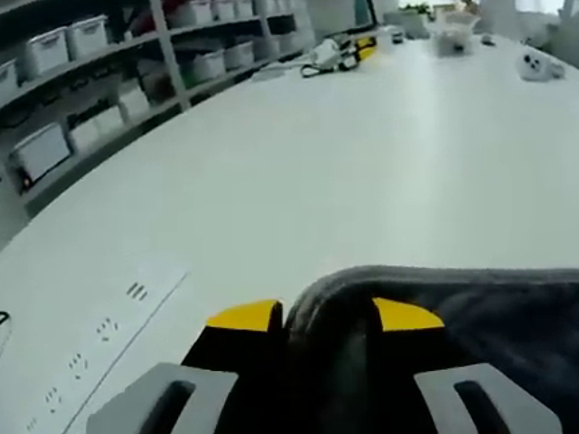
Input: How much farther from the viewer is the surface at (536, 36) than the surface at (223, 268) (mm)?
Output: Around 2565 mm, I think.
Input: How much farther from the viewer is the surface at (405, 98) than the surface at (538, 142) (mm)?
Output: Around 197 mm, I think.
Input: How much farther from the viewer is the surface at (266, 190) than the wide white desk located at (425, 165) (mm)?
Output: Around 43 mm, I think.
